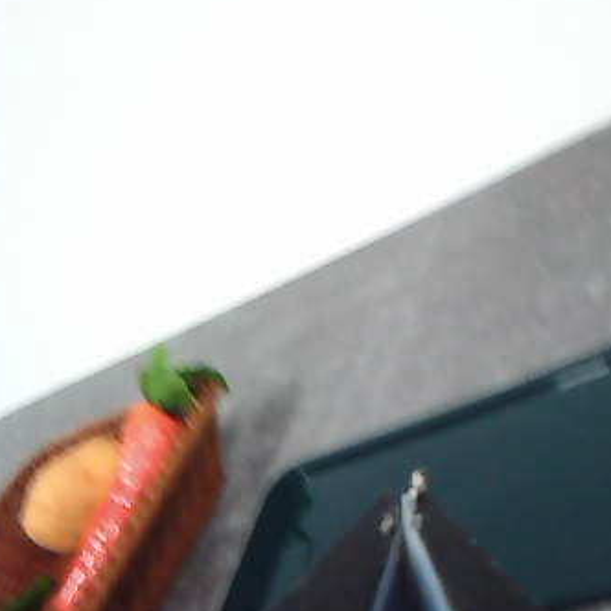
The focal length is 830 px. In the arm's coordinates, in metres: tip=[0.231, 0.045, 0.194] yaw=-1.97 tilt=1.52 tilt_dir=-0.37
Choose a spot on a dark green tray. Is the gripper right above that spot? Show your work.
Dark green tray: at (578, 473)
Spot straight below the gripper: below the image
Error right in the image ~ 0.011 m
Error up in the image ~ 0.235 m
Image right, in the arm's axes = (cos(yaw), sin(yaw)) = (cos(-1.97), sin(-1.97)) = (-0.389, -0.921)
Image up, in the arm's axes = (-sin(yaw), cos(yaw)) = (0.921, -0.389)
Move = error right * image right + error up * image up = 0.011 * (-0.389, -0.921) + 0.235 * (0.921, -0.389) = (0.212, -0.102) m
Goal = tip + move = (0.231, 0.045) + (0.212, -0.102) = (0.443, -0.057) m
Distance to move = sqrt(0.212**2 + (-0.102)**2) = 0.235 m
Lined up (within 0.02 m)? 0.235 >= 0.02, so no
